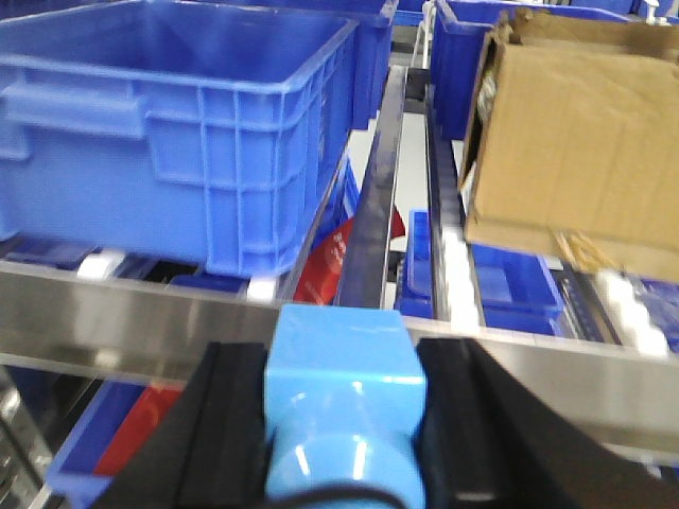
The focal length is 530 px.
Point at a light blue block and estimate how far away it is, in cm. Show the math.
Pixel: (345, 366)
Opposite edges: (264, 405), (424, 407)
Apparent size = √((424 - 264)² + (407 - 405)²) = 160 px
Real size ≈ 2.7 cm
Depth = focal length × real size / apparent size = 530 × 2.7 / 160 = 8.9 cm
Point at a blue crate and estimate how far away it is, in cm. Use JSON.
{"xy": [181, 127], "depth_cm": 37.9}
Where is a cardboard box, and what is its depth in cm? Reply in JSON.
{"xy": [578, 139], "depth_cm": 43.7}
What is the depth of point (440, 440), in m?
0.082
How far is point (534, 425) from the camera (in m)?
0.078
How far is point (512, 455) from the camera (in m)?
0.077
